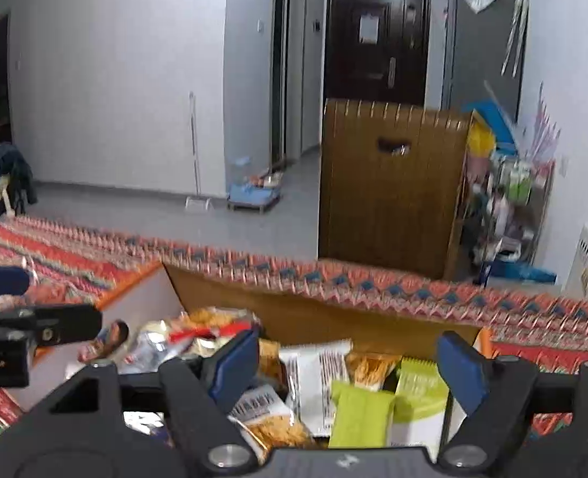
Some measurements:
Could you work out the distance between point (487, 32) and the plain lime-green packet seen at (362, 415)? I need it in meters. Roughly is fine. 2.8 metres
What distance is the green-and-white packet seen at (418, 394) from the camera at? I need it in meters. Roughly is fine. 0.3 metres
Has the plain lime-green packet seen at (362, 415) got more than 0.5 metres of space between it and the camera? nope
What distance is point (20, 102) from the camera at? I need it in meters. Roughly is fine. 3.3 metres
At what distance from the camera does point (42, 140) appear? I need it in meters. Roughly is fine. 3.3 metres
